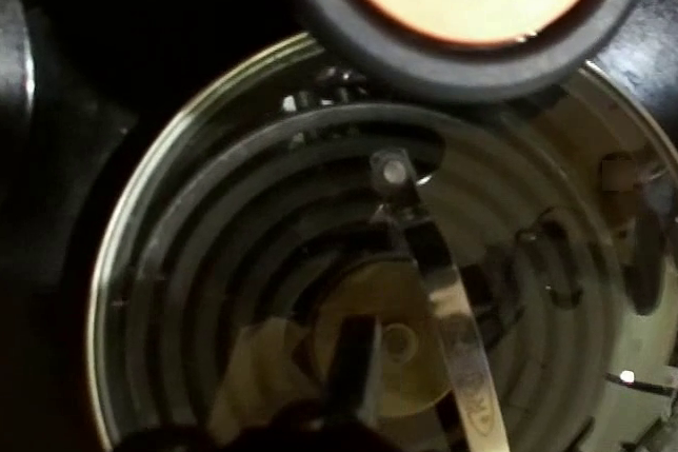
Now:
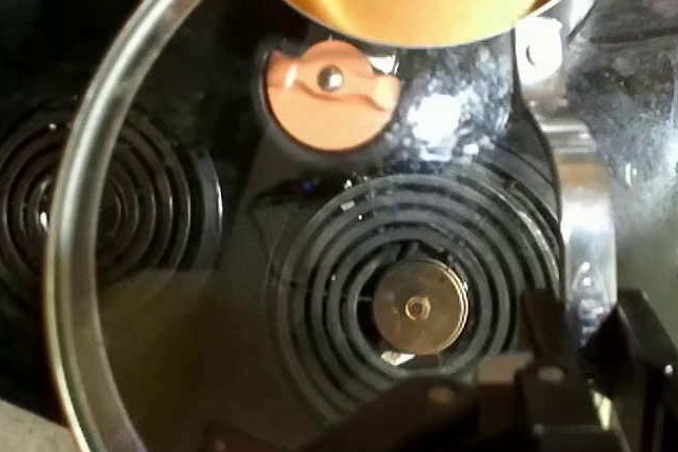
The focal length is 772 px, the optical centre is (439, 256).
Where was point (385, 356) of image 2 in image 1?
hidden
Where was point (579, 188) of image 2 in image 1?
moved
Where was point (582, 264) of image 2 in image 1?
moved
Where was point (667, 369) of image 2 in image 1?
on the gripper
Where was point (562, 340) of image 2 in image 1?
on the gripper
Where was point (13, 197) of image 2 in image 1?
out of view
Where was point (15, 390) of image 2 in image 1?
out of view
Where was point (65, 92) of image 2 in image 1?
out of view
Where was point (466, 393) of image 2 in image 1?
on the gripper
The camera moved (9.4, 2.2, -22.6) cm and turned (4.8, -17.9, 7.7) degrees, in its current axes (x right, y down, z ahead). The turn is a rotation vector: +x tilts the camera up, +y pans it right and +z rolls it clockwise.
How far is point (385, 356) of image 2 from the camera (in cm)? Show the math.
Match in image 1: hidden, so can't triangulate
Estimated depth ≈ 51.6 cm
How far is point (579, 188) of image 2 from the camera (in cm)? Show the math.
Match in image 1: it moved, so can't triangulate
Estimated depth ≈ 16.5 cm
